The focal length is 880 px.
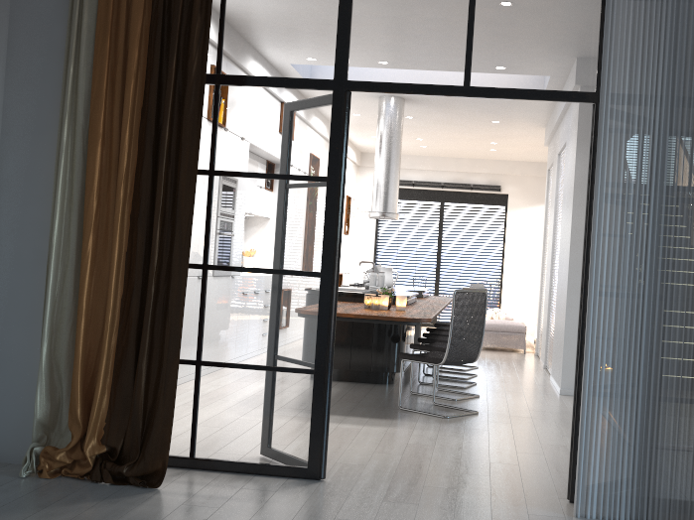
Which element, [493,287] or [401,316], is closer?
[401,316]

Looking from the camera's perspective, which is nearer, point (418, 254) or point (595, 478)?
point (595, 478)

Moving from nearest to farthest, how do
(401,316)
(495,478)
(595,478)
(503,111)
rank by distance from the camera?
1. (595,478)
2. (495,478)
3. (401,316)
4. (503,111)

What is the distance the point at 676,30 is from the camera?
13.9 ft

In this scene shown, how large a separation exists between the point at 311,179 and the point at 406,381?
457 cm

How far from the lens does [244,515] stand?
4.03m

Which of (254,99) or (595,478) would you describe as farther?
(254,99)

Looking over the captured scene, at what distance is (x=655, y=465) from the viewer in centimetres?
422

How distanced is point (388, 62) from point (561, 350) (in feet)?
16.2

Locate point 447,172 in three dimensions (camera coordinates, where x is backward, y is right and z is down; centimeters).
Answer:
(-1715, 197, -172)

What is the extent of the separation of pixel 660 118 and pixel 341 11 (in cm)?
177

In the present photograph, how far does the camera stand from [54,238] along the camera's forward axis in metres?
4.61

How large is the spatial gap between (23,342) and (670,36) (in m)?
3.68

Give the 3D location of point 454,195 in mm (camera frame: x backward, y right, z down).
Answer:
(-17245, 2116, -1282)

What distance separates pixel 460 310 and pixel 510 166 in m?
10.5

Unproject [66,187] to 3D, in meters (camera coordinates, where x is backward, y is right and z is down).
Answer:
(-4.67, -1.45, -0.38)

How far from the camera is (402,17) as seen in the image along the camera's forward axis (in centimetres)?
470

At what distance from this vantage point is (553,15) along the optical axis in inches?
180

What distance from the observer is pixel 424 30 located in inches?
184

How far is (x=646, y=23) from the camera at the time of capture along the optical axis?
424 cm

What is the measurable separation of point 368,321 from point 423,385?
92.1 inches

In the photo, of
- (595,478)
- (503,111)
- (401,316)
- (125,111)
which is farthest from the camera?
(503,111)

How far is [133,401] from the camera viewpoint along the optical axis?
14.7 feet
